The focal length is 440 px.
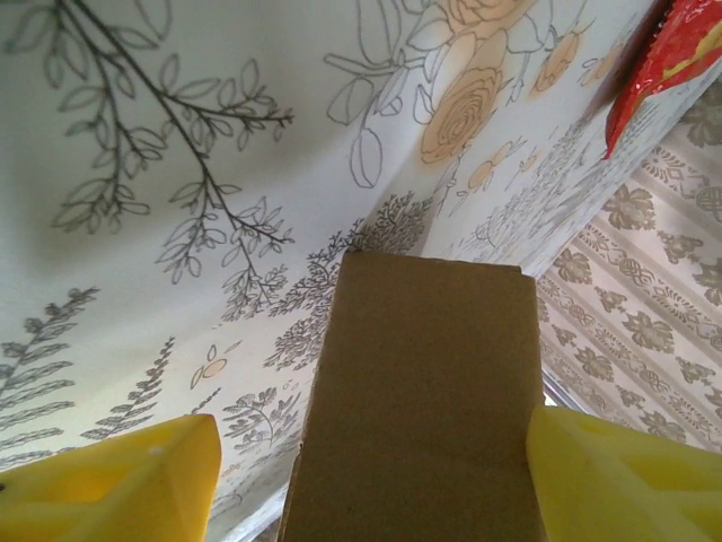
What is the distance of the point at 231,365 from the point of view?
12.3 cm

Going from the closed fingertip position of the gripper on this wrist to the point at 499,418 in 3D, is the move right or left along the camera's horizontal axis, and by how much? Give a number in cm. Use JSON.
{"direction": "right", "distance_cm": 2.7}

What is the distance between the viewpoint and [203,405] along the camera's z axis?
5.17 inches

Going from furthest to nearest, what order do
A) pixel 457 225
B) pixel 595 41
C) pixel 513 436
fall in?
pixel 457 225 > pixel 595 41 > pixel 513 436

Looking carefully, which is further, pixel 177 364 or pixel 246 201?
pixel 177 364

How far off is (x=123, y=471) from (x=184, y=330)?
30 mm

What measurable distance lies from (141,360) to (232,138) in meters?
0.054

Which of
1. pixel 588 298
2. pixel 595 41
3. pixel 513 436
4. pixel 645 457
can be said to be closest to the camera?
pixel 645 457

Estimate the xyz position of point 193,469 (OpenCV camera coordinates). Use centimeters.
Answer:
(-3.2, 3.7, 8.3)

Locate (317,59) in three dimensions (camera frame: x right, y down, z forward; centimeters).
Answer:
(-0.7, -3.1, 6.3)

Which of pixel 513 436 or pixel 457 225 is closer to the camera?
pixel 513 436

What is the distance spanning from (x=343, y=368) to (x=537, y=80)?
0.310 ft

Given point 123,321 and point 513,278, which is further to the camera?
point 513,278

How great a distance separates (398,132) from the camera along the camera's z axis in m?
0.093

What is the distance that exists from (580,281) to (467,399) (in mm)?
632

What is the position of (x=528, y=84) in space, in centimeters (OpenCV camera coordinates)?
(4.5, -5.1, 11.9)

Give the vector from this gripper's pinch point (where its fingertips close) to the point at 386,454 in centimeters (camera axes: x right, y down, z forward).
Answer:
(0.3, 0.3, -0.5)

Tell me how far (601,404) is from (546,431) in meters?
0.814

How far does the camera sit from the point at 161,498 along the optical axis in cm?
7.1

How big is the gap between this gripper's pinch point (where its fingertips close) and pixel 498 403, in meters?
0.028

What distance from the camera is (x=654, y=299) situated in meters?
0.568

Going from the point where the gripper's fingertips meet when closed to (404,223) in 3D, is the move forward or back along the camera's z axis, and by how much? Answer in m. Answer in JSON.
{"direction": "forward", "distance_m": 0.039}

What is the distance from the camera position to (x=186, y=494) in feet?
0.262

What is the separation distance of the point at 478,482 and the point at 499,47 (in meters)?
0.091

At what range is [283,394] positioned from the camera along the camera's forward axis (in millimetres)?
183

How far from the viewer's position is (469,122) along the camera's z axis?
113 millimetres

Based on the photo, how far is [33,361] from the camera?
0.069 meters
